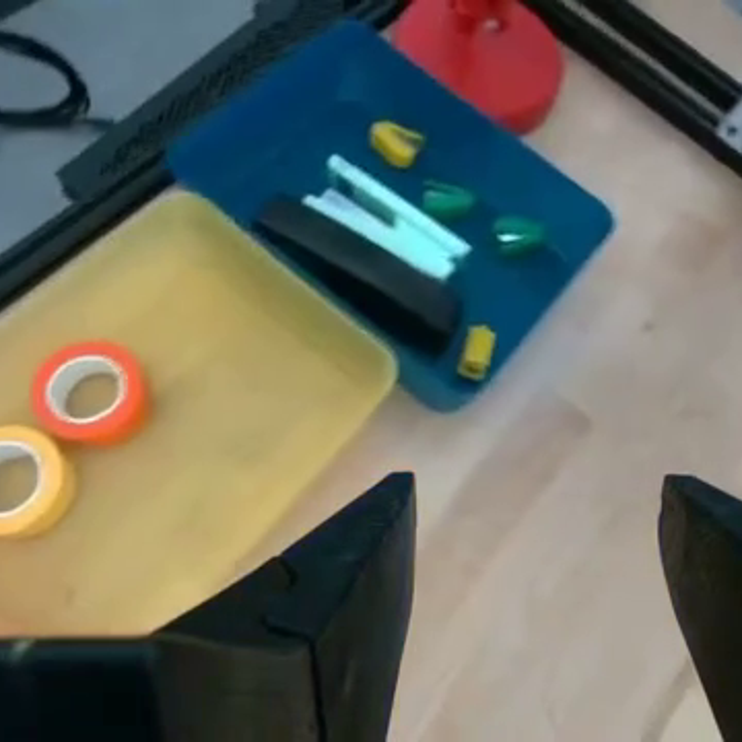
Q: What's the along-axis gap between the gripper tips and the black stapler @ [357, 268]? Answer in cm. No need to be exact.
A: Looks like 33 centimetres.
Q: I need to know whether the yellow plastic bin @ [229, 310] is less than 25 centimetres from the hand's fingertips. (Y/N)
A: N
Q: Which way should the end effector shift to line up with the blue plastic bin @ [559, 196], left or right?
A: Right, that's it.
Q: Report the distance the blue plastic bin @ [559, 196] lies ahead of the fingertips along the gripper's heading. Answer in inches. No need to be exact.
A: Still 16 inches.
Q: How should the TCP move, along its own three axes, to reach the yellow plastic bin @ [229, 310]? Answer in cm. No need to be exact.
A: Go 18 centimetres to the left, 6 centimetres down and 35 centimetres forward.
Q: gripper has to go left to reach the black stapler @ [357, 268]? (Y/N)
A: Y
